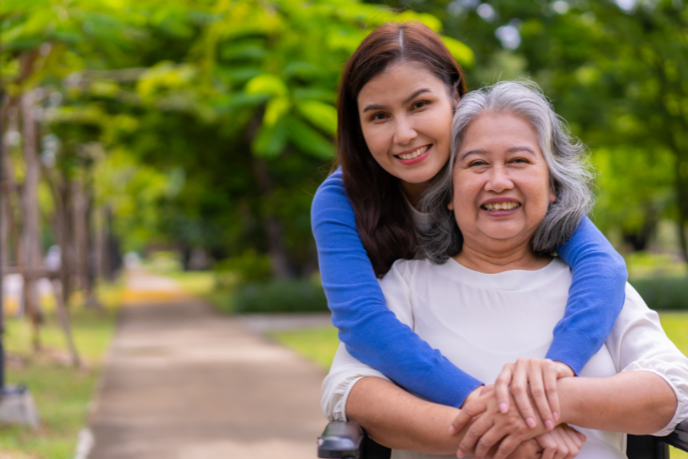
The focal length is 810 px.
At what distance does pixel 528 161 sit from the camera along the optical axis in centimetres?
215

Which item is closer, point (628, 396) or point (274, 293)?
point (628, 396)

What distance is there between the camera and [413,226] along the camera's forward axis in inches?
96.2

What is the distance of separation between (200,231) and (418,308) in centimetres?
2718

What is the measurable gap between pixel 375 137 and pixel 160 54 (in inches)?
457

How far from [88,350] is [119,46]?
18.9 ft

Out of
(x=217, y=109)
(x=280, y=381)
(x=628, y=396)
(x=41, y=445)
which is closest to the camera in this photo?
(x=628, y=396)

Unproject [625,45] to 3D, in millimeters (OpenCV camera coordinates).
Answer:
(5089, -3328, 14510)

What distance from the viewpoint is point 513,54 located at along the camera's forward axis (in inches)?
544

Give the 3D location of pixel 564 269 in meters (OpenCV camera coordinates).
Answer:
(0.62, 0.11, 2.28)

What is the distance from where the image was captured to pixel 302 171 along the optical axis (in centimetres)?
1566

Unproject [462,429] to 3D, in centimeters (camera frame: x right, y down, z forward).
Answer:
(29, 49, 197)

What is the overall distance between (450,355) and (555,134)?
0.69 metres

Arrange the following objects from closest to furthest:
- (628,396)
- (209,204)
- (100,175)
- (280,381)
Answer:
(628,396) < (280,381) < (209,204) < (100,175)

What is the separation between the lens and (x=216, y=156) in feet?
54.4

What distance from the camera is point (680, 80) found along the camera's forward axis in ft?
46.5

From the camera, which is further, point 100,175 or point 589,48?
point 100,175

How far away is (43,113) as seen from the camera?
12.6 metres

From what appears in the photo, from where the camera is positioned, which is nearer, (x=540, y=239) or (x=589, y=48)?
(x=540, y=239)

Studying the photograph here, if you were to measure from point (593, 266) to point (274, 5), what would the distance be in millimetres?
3465

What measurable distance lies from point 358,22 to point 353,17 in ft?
0.74

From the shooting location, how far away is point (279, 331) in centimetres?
1323

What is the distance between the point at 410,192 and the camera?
2.48 m
